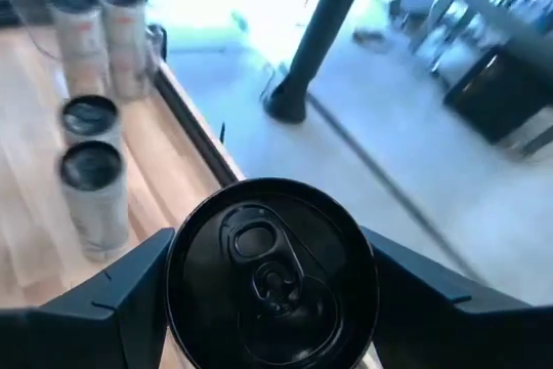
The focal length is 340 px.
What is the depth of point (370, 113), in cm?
216.0
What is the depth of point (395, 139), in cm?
207.8
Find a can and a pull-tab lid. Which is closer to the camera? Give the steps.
Can: pixel (93, 164), depth ≈ 28.7 cm
Pull-tab lid: pixel (272, 300), depth ≈ 8.7 cm
Depths: 8.7 < 28.7
Closer: pull-tab lid
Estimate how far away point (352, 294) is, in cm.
9.0
